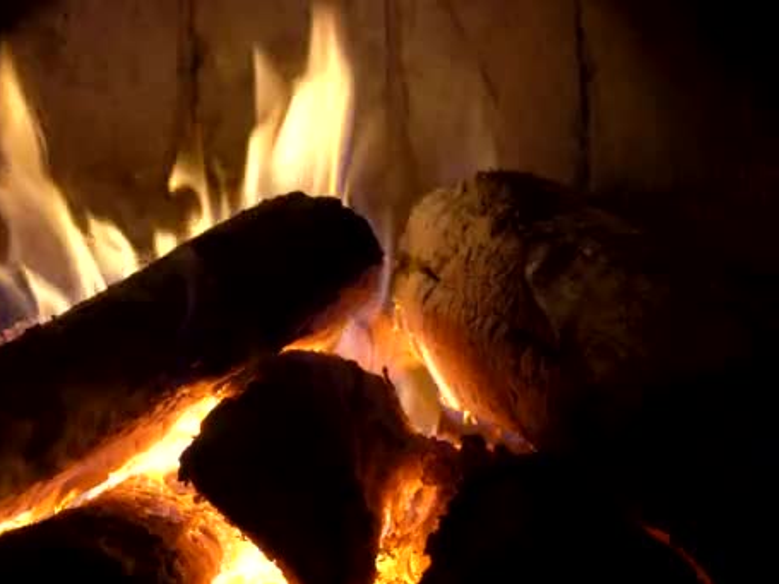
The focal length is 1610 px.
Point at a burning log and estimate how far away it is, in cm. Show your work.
Pixel: (557, 309)
Edge pixels: (403, 254), (728, 367)
Apparent size = √((728 − 403)² + (367 − 254)²) = 344 px
Physical size ≈ 16.7 cm
Distance from the camera = focal length × physical size / apparent size = 1610 × 16.7 / 344 = 78.2 cm
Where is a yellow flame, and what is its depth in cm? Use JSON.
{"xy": [45, 204], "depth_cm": 104.2}
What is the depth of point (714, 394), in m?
0.688
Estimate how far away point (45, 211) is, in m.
1.043
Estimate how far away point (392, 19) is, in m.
0.986
